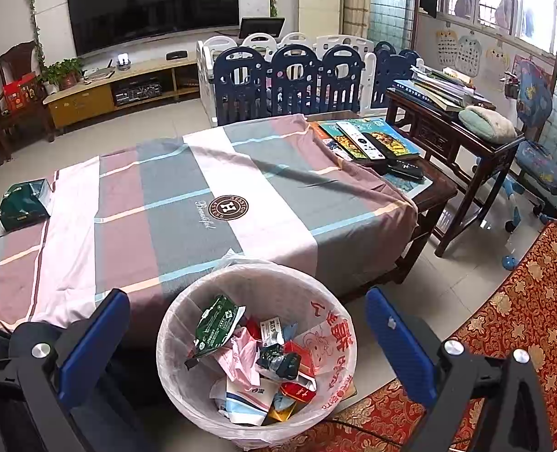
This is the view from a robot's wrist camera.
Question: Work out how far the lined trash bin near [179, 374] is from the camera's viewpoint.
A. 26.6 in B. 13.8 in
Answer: B. 13.8 in

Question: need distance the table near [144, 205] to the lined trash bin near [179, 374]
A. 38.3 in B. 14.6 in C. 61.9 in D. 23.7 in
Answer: B. 14.6 in

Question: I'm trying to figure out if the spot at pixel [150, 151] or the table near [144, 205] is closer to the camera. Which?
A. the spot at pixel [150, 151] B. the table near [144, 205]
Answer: B. the table near [144, 205]

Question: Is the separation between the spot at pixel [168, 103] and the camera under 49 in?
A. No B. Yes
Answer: A. No

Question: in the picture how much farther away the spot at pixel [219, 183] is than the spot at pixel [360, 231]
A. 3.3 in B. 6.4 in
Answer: A. 3.3 in

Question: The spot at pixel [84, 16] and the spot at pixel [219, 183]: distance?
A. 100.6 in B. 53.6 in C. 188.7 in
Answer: A. 100.6 in

